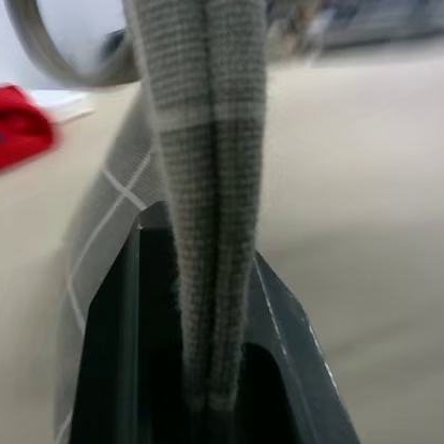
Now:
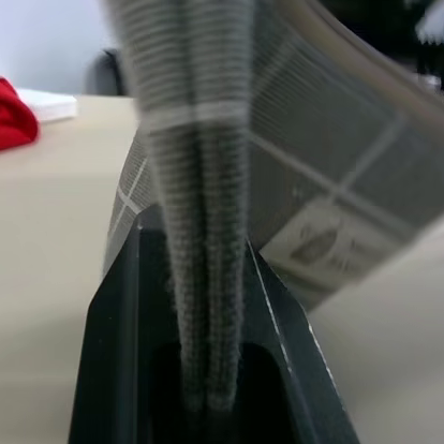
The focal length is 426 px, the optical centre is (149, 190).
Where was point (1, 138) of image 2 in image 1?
[21, 149]
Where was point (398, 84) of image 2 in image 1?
moved
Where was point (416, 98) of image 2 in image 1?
moved
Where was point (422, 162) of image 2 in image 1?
out of view
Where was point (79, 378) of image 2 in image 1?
on the gripper
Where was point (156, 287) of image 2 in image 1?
on the gripper
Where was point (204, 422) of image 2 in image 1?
on the gripper
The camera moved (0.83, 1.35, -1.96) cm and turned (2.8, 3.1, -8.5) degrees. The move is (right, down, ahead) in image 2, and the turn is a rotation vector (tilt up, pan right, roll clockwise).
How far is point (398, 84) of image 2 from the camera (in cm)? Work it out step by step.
In image 1: it moved, so can't triangulate
Depth by eye ≈ 8.6 cm
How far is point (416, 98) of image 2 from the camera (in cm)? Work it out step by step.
In image 1: it moved, so can't triangulate
Depth by eye ≈ 8.7 cm
